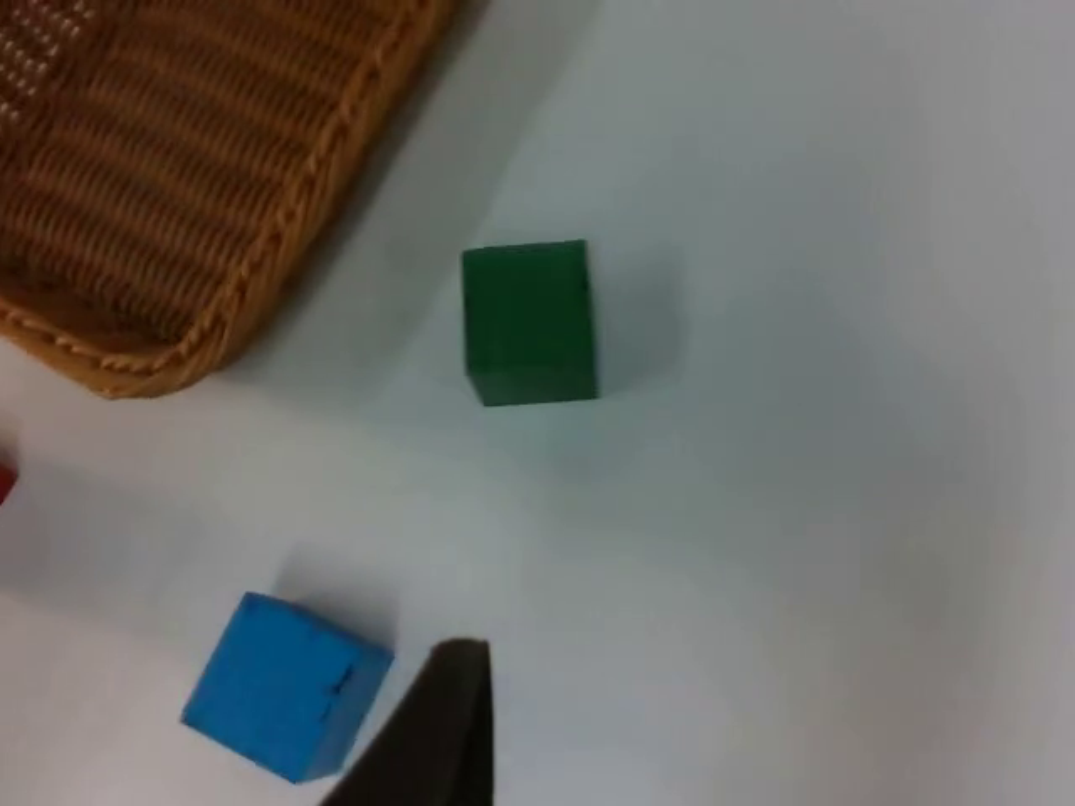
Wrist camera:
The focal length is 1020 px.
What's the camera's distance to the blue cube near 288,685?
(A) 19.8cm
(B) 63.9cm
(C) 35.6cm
(C)
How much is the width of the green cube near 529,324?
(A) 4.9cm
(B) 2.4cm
(A)
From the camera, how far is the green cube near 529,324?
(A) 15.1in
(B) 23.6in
(A)
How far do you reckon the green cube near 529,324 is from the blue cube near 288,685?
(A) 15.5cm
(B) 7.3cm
(A)
